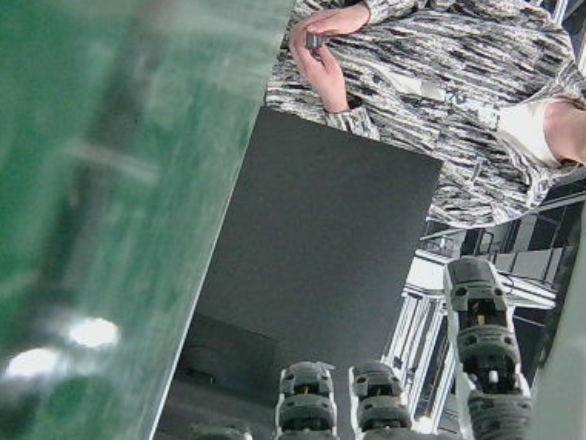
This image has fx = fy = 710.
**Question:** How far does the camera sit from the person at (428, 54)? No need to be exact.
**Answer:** 130 cm.

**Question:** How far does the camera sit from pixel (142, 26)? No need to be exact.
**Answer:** 12 cm.

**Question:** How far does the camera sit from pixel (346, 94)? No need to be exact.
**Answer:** 129 cm.

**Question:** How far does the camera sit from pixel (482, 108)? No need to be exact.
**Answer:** 132 cm.

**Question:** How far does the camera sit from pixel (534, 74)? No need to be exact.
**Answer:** 133 cm.

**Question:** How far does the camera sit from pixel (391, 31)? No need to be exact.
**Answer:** 129 cm.

